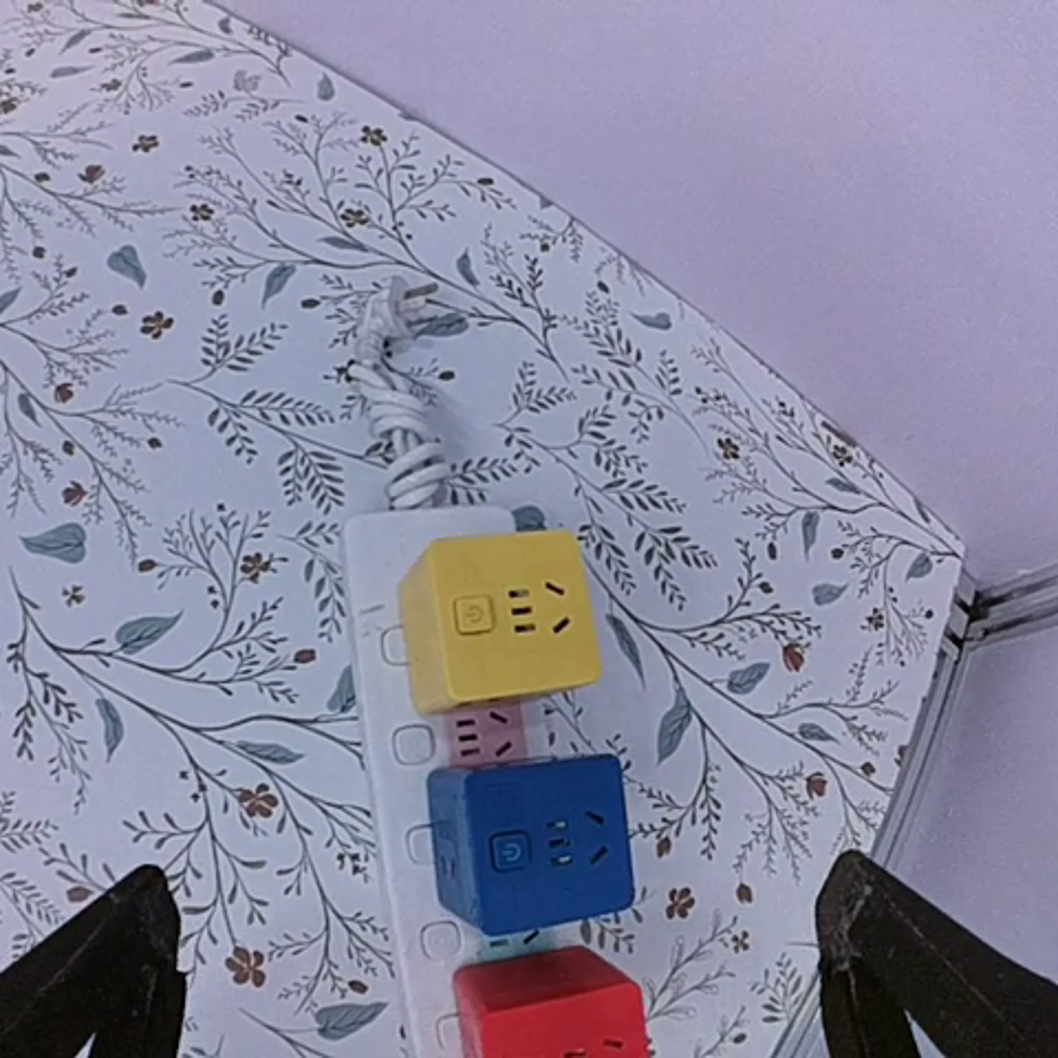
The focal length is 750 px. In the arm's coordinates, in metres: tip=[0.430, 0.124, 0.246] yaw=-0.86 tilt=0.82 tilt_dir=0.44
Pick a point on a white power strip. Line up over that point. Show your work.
White power strip: at (404, 743)
Where the gripper would land: (351, 826)
Gap right in the picture ≈ 0.019 m
Gap up in the picture ≈ 0.035 m
Picture right, in the arm's axes = (cos(yaw), sin(yaw)) = (cos(-0.86), sin(-0.86)) = (0.652, -0.758)
Picture up, in the arm's axes = (-sin(yaw), cos(yaw)) = (0.758, 0.652)
Move = gap right * picture right + gap up * picture up = 0.019 * (0.652, -0.758) + 0.035 * (0.758, 0.652) = (0.039, 0.008) m
Target = tip + move = (0.430, 0.124) + (0.039, 0.008) = (0.469, 0.132) m
Length of the move = sqrt(0.039^2 + 0.008^2) = 0.040 m
Lined up to begin with (within 0.02 m)? 0.040 >= 0.02, so no
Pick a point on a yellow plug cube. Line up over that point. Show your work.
Yellow plug cube: at (497, 611)
Where the gripper would land: (351, 826)
Gap right in the picture ≈ 0.042 m
Gap up in the picture ≈ 0.078 m
Picture right, in the arm's axes = (cos(yaw), sin(yaw)) = (cos(-0.86), sin(-0.86)) = (0.652, -0.758)
Picture up, in the arm's axes = (-sin(yaw), cos(yaw)) = (0.758, 0.652)
Move = gap right * picture right + gap up * picture up = 0.042 * (0.652, -0.758) + 0.078 * (0.758, 0.652) = (0.087, 0.019) m
Target = tip + move = (0.430, 0.124) + (0.087, 0.019) = (0.517, 0.143) m
Length of the move = sqrt(0.087^2 + 0.019^2) = 0.089 m
Lined up to begin with (within 0.02 m)? 0.089 >= 0.02, so no
